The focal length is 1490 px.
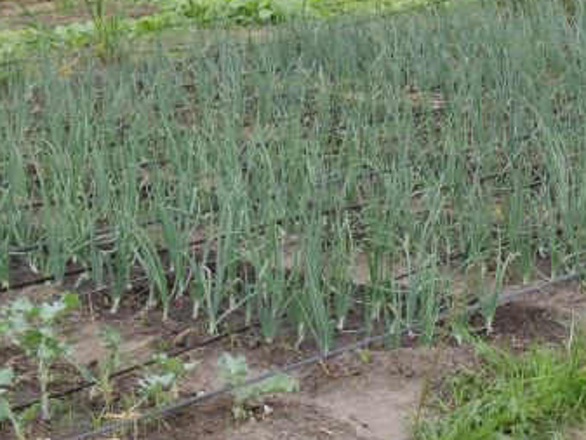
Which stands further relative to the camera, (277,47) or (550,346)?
(277,47)

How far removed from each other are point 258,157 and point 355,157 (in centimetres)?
29

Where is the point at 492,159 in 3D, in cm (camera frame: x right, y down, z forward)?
(62, -19, 460)

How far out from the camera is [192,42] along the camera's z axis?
590 cm

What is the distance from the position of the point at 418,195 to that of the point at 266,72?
1.06m

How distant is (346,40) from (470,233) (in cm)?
220

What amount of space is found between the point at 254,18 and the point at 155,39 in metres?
0.87

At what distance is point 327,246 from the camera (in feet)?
13.2

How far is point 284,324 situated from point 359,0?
461cm

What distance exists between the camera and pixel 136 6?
840cm

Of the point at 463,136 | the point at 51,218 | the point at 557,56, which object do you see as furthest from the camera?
the point at 557,56

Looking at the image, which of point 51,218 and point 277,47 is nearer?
point 51,218

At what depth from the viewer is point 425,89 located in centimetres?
518

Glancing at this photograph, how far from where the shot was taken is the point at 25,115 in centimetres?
478

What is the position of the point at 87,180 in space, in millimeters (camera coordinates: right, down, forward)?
(-599, -117, 4364)

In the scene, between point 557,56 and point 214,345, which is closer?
point 214,345

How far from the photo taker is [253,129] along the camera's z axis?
486cm

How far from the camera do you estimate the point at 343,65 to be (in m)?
5.57

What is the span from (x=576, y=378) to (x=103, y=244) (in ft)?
4.94

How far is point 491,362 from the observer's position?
335cm

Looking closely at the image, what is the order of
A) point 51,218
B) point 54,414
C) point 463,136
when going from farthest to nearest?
point 463,136 > point 51,218 > point 54,414

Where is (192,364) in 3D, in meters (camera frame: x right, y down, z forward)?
(-0.22, 0.31, 3.25)

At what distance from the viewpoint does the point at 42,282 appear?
392cm
